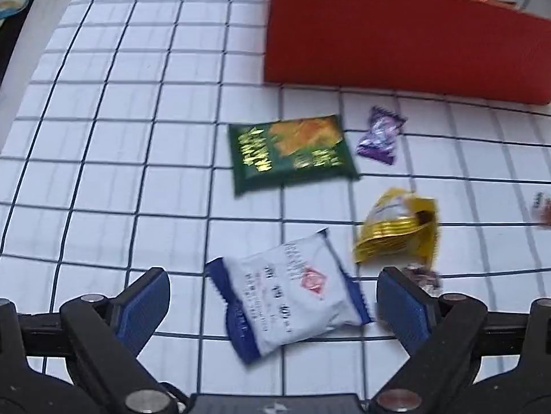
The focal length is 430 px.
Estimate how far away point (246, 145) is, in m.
0.289
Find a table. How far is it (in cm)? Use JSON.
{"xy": [118, 110], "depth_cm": 31.1}
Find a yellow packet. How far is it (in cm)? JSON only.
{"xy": [399, 225], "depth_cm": 24.0}
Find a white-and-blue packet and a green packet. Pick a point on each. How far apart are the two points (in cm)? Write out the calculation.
White-and-blue packet: at (292, 295), depth ~ 23.1 cm
Green packet: at (292, 154), depth ~ 28.8 cm
Offset across the image ~ 8.0 cm
Depth offset = 28.8 - 23.1 = 5.7 cm
Distance = sqrt(offset across the image**2 + depth offset**2) = sqrt(8.0**2 + 5.7**2) = 9.8 cm
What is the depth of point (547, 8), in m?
0.335
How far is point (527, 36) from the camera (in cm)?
27.6
